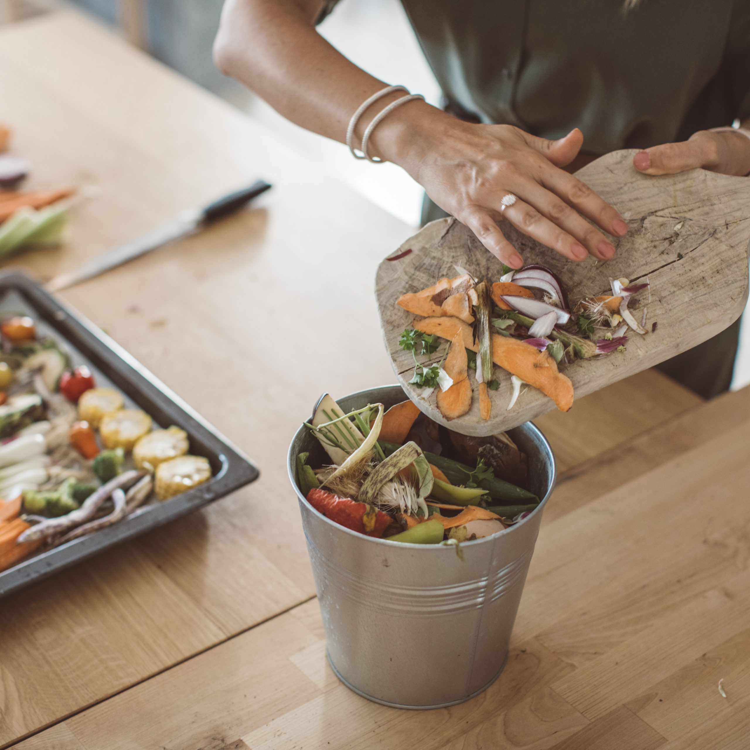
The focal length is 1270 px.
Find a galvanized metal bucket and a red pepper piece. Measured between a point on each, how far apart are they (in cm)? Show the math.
Galvanized metal bucket: at (419, 592), depth ≈ 77.8 cm
Red pepper piece: at (349, 512), depth ≈ 78.4 cm
Offset across the image ≈ 6.5 cm
Depth offset = 78.4 - 77.8 = 0.6 cm
Total distance = sqrt(offset across the image^2 + depth offset^2) = sqrt(6.5^2 + 0.6^2) = 6.5 cm
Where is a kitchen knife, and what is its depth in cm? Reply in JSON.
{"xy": [160, 236], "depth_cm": 137.0}
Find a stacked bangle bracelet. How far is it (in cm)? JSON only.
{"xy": [375, 119], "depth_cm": 97.7}
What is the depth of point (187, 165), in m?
1.533
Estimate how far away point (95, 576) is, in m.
0.953
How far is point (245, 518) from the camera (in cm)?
100.9
